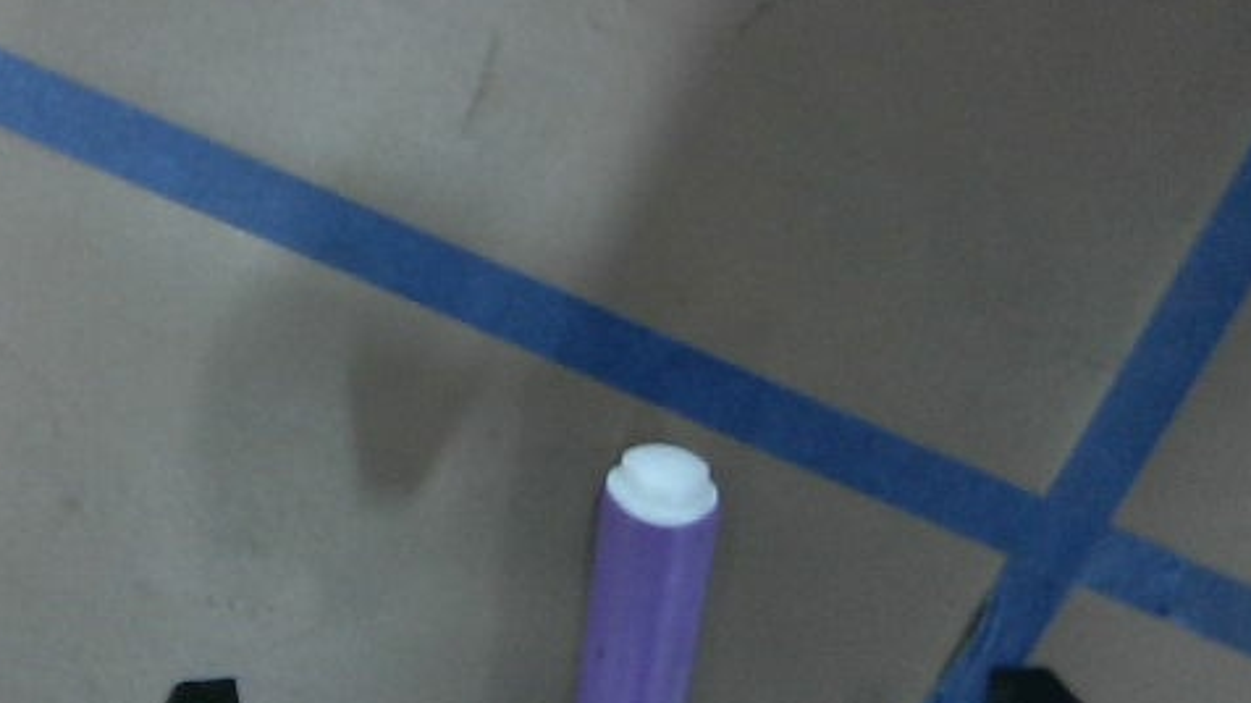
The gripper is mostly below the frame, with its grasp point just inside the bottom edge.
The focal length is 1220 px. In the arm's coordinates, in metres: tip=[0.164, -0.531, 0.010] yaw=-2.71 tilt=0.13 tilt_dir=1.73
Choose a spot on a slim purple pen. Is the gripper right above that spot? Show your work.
Slim purple pen: at (641, 680)
Spot straight below the gripper: (602, 651)
Gap right in the picture: about 0.006 m
Gap up in the picture: about -0.005 m
Picture right, in the arm's axes = (cos(yaw), sin(yaw)) = (cos(-2.71), sin(-2.71)) = (-0.908, -0.418)
Picture up, in the arm's axes = (-sin(yaw), cos(yaw)) = (0.418, -0.908)
Move = gap right * picture right + gap up * picture up = 0.006 * (-0.908, -0.418) + (-0.005) * (0.418, -0.908) = (-0.008, 0.002) m
Target = tip + move = (0.164, -0.531) + (-0.008, 0.002) = (0.156, -0.529) m
Length of the move = sqrt((-0.008)^2 + 0.002^2) = 0.008 m
Lined up (within 0.02 m)? 0.008 < 0.02, so yes
